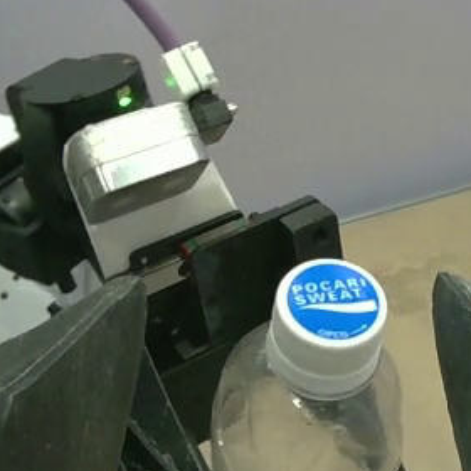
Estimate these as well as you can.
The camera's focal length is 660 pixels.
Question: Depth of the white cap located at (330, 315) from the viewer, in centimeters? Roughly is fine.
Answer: 17 cm

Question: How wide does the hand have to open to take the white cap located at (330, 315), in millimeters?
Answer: 27 mm

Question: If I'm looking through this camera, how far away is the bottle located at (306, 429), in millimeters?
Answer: 188 mm

